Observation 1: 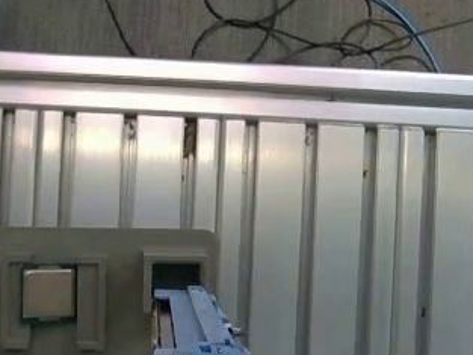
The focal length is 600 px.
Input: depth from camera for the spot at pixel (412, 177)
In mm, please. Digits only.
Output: 415
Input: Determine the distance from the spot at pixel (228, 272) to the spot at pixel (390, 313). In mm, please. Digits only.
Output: 111
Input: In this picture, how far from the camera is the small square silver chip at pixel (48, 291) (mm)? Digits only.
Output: 359
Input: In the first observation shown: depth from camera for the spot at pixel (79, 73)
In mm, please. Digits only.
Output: 388
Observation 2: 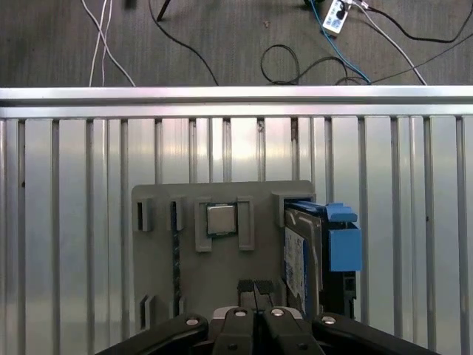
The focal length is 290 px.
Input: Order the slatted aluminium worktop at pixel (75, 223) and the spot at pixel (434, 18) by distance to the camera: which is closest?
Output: slatted aluminium worktop at pixel (75, 223)
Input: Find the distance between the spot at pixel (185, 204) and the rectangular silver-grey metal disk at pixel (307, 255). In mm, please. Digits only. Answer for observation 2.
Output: 158
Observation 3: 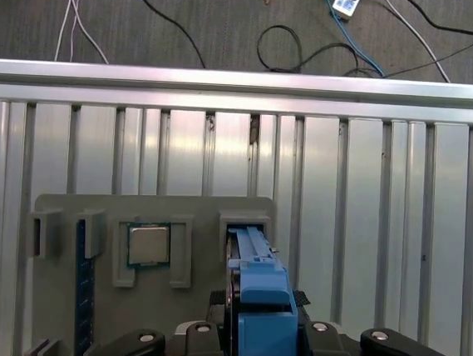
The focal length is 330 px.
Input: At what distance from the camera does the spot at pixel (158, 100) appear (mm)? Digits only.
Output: 294
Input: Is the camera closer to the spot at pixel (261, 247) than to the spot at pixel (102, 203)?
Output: yep
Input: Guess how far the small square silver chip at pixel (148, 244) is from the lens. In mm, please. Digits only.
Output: 272
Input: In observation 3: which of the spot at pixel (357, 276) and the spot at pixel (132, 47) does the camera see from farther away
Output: spot at pixel (132, 47)
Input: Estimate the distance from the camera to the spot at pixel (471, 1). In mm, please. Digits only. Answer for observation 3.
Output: 1180
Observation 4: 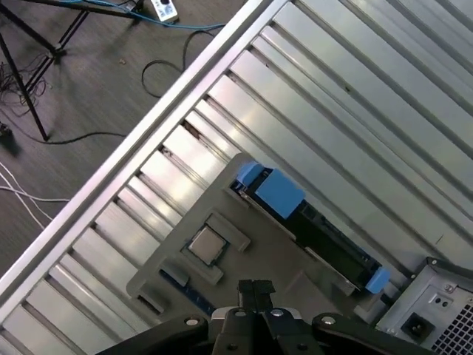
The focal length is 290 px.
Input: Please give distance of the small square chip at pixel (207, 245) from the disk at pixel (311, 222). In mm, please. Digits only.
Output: 162
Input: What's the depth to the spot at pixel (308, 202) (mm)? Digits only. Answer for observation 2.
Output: 281
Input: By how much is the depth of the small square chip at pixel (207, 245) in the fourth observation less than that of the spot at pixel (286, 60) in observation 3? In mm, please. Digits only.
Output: 831
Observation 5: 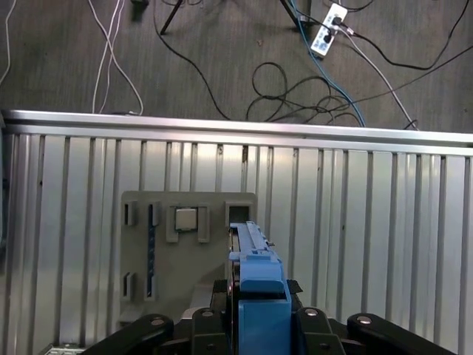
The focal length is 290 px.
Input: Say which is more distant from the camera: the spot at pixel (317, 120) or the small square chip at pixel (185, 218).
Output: spot at pixel (317, 120)
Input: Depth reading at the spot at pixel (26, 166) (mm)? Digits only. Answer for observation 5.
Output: 457
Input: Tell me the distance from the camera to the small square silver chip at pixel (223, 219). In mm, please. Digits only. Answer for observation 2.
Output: 324
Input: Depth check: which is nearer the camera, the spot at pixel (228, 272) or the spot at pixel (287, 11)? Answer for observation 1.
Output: spot at pixel (228, 272)
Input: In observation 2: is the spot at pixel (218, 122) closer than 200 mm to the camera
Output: nope
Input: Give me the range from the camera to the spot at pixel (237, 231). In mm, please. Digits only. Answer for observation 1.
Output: 396
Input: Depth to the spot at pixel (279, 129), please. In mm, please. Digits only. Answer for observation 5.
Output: 463
